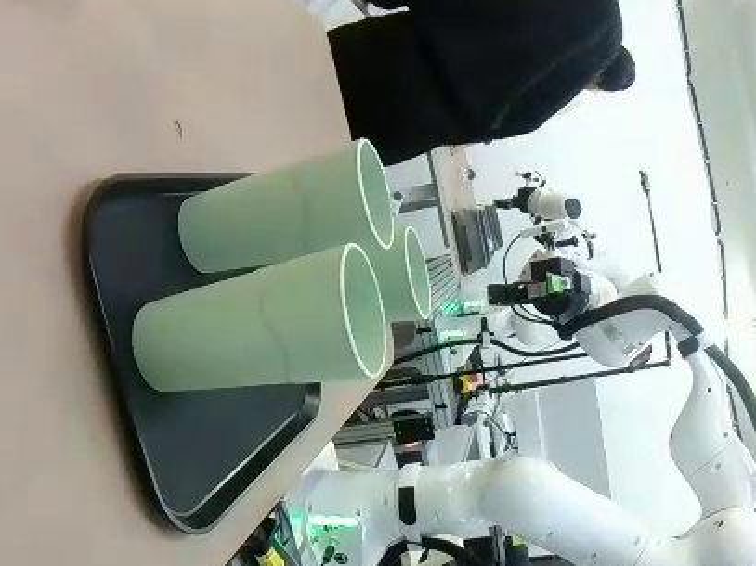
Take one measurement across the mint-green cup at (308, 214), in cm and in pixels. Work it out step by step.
True size ≈ 16.9 cm
Edge pixels: (187, 254), (388, 189)
Size in the image = √((388 - 187)² + (254 - 189)²) = 211 px
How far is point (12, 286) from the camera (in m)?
0.343
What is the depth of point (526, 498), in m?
0.894
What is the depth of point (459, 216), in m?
2.409
